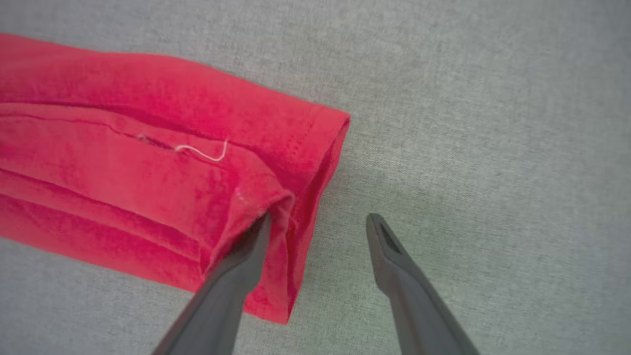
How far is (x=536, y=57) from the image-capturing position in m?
0.14

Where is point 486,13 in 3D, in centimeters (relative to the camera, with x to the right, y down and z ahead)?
(10.0, -9.6, 13.7)

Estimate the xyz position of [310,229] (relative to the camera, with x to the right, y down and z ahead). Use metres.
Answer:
(-0.002, 0.027, 0.124)

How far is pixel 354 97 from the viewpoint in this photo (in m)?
0.13

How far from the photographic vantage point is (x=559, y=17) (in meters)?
0.14

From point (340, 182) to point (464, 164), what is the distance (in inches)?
2.72

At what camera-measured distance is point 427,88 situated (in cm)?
13.3

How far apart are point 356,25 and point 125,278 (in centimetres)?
19.1

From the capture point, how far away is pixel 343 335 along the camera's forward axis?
131mm

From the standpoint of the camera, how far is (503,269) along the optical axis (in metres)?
0.13

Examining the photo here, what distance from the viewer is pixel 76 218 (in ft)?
0.39

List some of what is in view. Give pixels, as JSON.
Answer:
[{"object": "loose white thread", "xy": [202, 153]}]

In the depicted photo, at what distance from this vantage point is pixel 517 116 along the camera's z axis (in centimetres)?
13.5

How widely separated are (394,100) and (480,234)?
0.09 m

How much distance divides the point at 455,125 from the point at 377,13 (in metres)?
0.08
